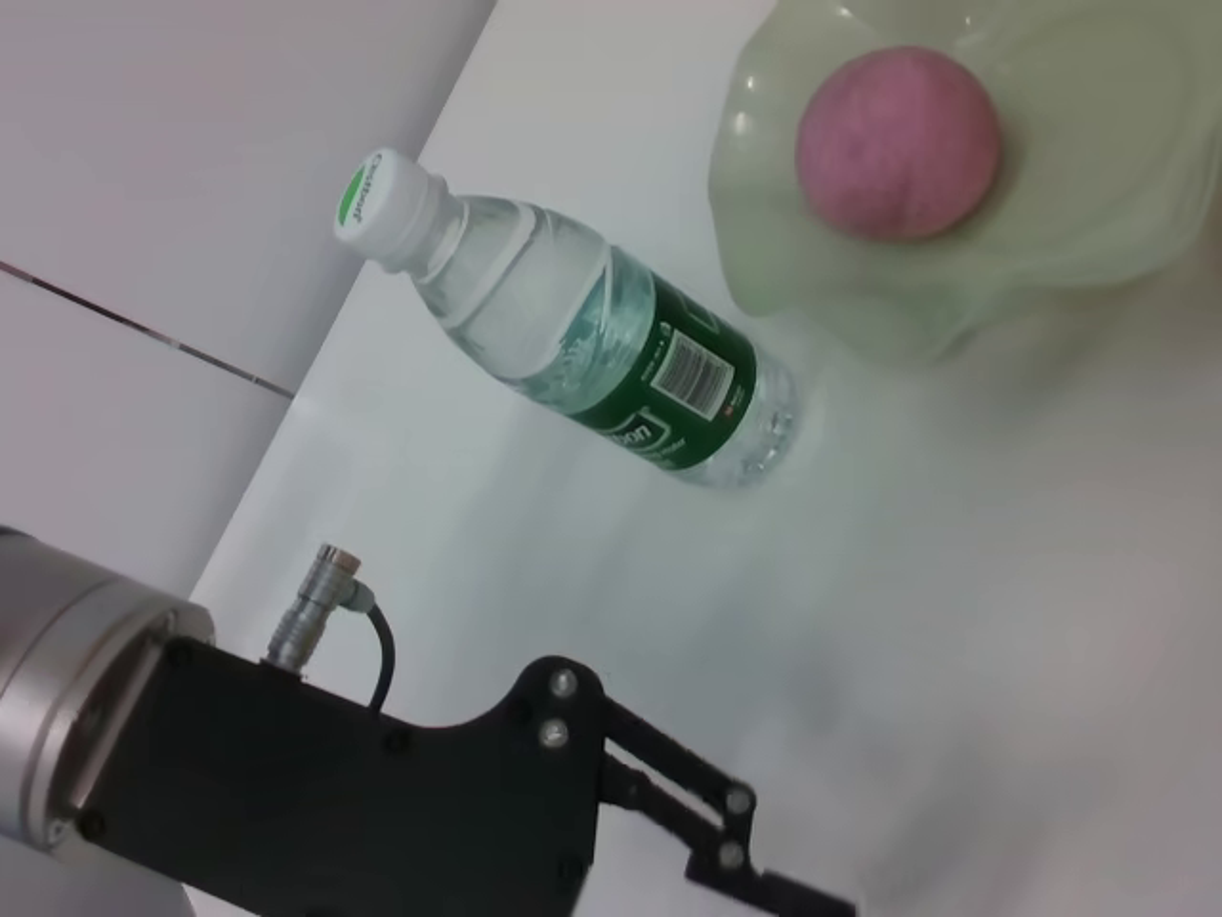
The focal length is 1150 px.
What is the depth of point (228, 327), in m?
0.77
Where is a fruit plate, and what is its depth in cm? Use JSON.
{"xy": [802, 287], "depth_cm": 38.9}
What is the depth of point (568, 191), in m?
0.62
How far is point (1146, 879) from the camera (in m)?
0.28
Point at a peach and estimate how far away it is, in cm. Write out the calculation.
Pixel: (898, 140)
Edges: (797, 144), (1001, 144)
Size in the image = 1001 − 797 = 204 px
Real size ≈ 6.7 cm
Distance from the camera = focal length × real size ÷ size in the image = 1150 × 6.7 ÷ 204 = 37.8 cm
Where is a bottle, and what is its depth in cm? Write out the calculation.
Pixel: (575, 325)
Edges: (354, 175), (778, 463)
Size in the image = √((778 − 354)² + (463 − 175)²) = 513 px
Real size ≈ 18.0 cm
Distance from the camera = focal length × real size ÷ size in the image = 1150 × 18.0 ÷ 513 = 40.4 cm
